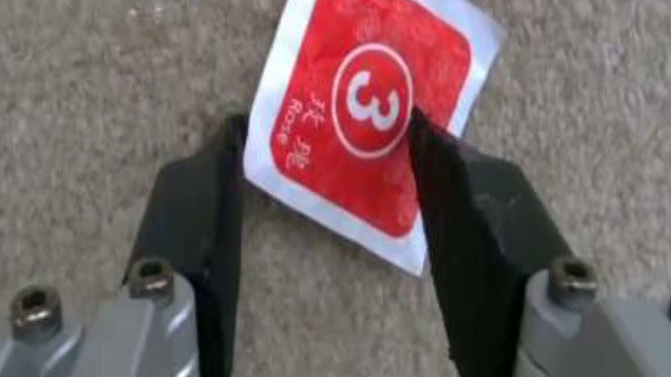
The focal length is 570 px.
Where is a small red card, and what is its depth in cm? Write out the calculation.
Position in the image: (378, 40)
Edge pixels: (269, 55), (464, 123)
Span in the image = √((464 - 269)² + (123 - 55)²) = 207 px
Actual span ≈ 5.5 cm
Depth = focal length · actual span / span in the image = 570 · 5.5 / 207 = 15.1 cm
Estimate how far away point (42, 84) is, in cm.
13.2
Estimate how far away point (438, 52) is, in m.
0.15
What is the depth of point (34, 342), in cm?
8.1
